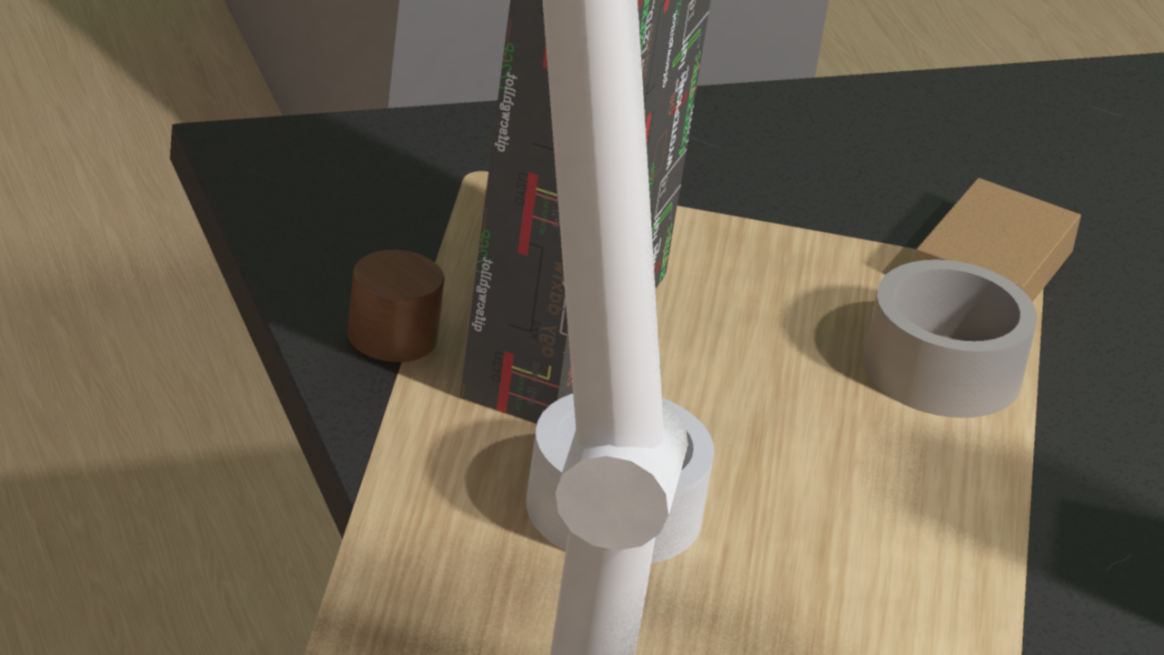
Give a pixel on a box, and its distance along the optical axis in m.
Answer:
(1004, 236), 2.191 m

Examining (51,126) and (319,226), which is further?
(51,126)

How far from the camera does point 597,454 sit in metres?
1.635

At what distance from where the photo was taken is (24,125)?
345.7cm

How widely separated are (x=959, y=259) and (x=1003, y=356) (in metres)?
0.123

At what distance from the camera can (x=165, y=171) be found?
3.421 metres

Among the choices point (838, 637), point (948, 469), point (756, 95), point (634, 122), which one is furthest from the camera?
point (756, 95)

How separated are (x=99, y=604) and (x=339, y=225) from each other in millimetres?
799

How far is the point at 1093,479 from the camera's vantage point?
203.7 cm

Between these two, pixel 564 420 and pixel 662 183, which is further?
pixel 662 183

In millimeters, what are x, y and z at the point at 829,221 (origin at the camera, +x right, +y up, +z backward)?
(158, 67, -2236)

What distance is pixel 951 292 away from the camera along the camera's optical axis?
212.4 cm

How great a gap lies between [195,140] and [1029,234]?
52.9cm

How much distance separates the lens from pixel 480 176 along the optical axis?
2.229 m

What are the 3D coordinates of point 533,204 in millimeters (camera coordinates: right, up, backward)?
(-27, 68, -1939)

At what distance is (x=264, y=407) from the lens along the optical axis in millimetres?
3120

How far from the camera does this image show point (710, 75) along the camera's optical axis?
3.286 metres

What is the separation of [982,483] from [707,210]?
0.306m
